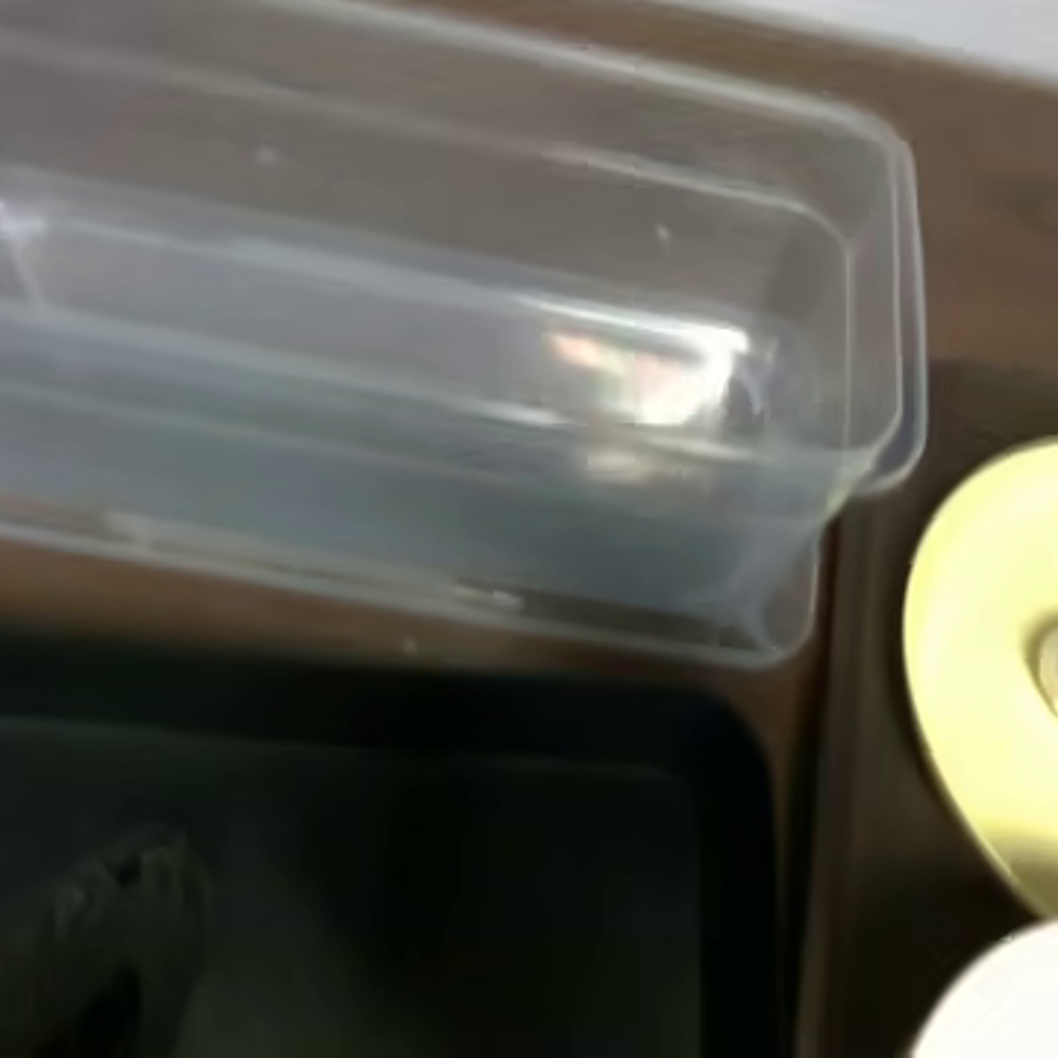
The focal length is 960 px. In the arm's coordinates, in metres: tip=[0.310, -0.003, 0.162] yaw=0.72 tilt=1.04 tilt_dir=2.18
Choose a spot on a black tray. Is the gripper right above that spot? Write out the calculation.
Black tray: at (480, 839)
Where the gripper would land: (514, 1028)
Error right in the picture ≈ -0.013 m
Error up in the picture ≈ 0.046 m
Picture right, in the arm's axes = (cos(yaw), sin(yaw)) = (cos(0.72), sin(0.72)) = (0.752, 0.659)
Picture up, in the arm's axes = (-sin(yaw), cos(yaw)) = (-0.659, 0.752)
Move = error right × picture right + error up × picture up = -0.013 × (0.752, 0.659) + 0.046 × (-0.659, 0.752) = (-0.040, 0.026) m
Target = tip + move = (0.310, -0.003) + (-0.040, 0.026) = (0.270, 0.023) m
Distance to move = √((-0.040)² + 0.026²) = 0.048 m
Lined up (within 0.02 m)? 0.048 ≥ 0.02, so no
